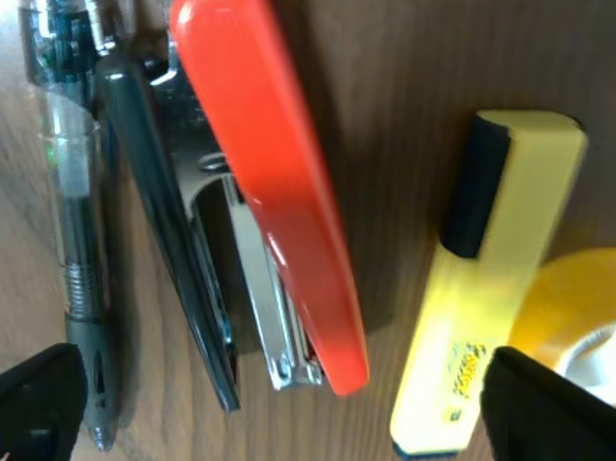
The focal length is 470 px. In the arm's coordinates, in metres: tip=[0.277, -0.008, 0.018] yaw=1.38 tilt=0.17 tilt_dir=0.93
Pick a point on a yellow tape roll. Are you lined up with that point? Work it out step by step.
Yellow tape roll: at (612, 326)
Spot straight below the gripper: (265, 311)
Error right in the picture ~ 0.092 m
Error up in the picture ~ -0.012 m
Picture right, in the arm's axes = (cos(yaw), sin(yaw)) = (cos(1.38), sin(1.38)) = (0.190, 0.982)
Picture up, in the arm's axes = (-sin(yaw), cos(yaw)) = (-0.982, 0.190)
Move = error right * picture right + error up * picture up = 0.092 * (0.190, 0.982) + (-0.012) * (-0.982, 0.190) = (0.029, 0.088) m
Target = tip + move = (0.277, -0.008) + (0.029, 0.088) = (0.306, 0.080) m
Length of the move = sqrt(0.029**2 + 0.088**2) = 0.093 m
Lined up (within 0.02 m)? 0.093 >= 0.02, so no
